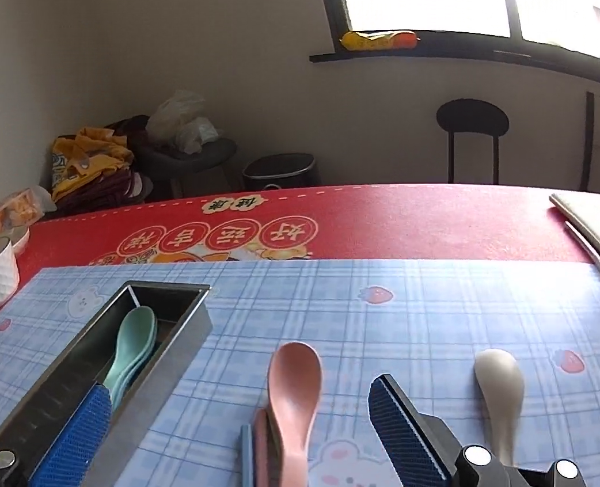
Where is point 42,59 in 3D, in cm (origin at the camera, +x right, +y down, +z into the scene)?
(-78.5, -64.9, 82.5)

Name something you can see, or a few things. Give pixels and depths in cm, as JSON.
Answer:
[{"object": "white spoon", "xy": [499, 393], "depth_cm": 18.6}, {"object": "green spoon", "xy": [128, 347], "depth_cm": 25.8}, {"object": "pink spoon", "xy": [292, 427], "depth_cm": 18.9}, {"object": "metal tray", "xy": [179, 338], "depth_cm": 24.2}, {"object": "blue mat", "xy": [416, 324], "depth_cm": 27.0}]

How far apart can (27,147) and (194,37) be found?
67.2cm

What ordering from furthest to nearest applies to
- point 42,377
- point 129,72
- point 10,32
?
point 129,72
point 10,32
point 42,377

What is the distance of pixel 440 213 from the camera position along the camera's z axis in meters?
0.42

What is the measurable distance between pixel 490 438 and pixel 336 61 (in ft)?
3.74

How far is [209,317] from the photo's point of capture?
0.946 ft

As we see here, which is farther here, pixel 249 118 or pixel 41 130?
pixel 249 118

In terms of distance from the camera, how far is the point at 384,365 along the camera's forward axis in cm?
23.9

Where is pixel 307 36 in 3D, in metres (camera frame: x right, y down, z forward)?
(0.055, -0.686, 1.039)

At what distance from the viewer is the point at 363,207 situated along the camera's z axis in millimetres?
464

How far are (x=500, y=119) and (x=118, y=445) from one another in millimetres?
1207

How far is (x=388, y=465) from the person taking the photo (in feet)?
0.56

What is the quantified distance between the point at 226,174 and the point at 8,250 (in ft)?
2.94

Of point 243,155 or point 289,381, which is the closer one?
point 289,381

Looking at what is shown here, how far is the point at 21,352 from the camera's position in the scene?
0.943 feet

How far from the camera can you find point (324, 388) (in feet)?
0.75

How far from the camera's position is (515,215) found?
1.326 ft
